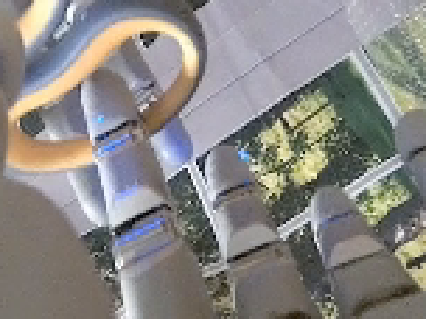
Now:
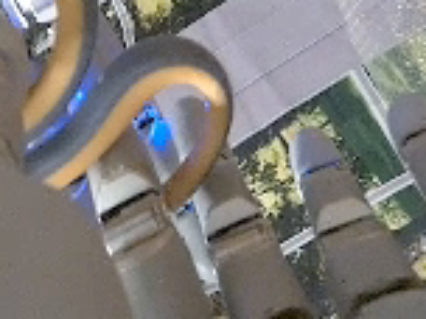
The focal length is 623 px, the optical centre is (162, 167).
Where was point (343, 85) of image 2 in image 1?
[343, 66]
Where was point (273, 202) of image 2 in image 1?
[276, 183]
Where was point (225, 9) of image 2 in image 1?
out of view
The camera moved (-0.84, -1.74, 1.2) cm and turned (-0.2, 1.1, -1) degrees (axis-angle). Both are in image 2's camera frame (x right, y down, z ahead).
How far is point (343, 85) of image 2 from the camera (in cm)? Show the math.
In image 1: (343, 66)
Lens distortion: small, but non-square pixels can throw off triangulation
Estimated depth ~ 61.0 cm
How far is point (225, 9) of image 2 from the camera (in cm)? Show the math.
In image 1: out of view, so can't triangulate
Estimated depth ~ 70.0 cm
